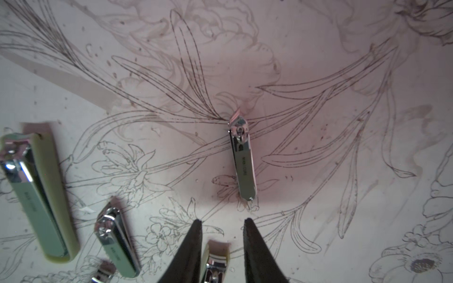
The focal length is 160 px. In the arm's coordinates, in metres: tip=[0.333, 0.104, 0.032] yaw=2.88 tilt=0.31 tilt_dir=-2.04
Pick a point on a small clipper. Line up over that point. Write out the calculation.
Small clipper: pixel (111, 232)
Going straight down, the gripper lands at: (221, 206)
Gap right in the image: about -0.072 m
Gap up in the image: about -0.008 m
Image right, in the arm's axes = (cos(yaw), sin(yaw)) = (cos(2.88), sin(2.88)) = (-0.966, 0.259)
Image up, in the arm's axes = (-sin(yaw), cos(yaw)) = (-0.259, -0.966)
Move = gap right * image right + gap up * image up = -0.072 * (-0.966, 0.259) + (-0.008) * (-0.259, -0.966) = (0.072, -0.011) m
Goal = tip + move = (0.333, 0.104) + (0.072, -0.011) = (0.405, 0.093) m
Length of the move = sqrt(0.072^2 + (-0.011)^2) = 0.073 m
Lined up already (within 0.02 m)? 0.073 >= 0.02, so no
